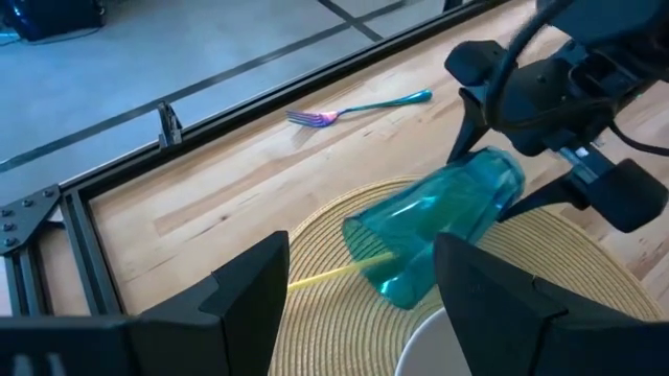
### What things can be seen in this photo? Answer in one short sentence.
There is a teal cup, a yellow straw, a fork, a round woven mat, part of a white round object, a wooden table with a black frame, and black robot grippers.

### How far does the camera sit from the fork at (360, 108)?
About 468mm.

### Say the depth of pixel (482, 228).
About 292mm.

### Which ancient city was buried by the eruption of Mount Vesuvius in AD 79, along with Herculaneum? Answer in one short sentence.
Pompeii was buried by that eruption.

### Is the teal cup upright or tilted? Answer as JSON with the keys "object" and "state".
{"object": "teal cup", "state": "tilted"}

### How do the yellow straw at (335, 274) and the teal faceted cup at (439, 221) compare, which is closer to the camera?
The teal faceted cup.

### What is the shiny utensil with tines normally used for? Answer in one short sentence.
It is normally used for picking up food and eating it.

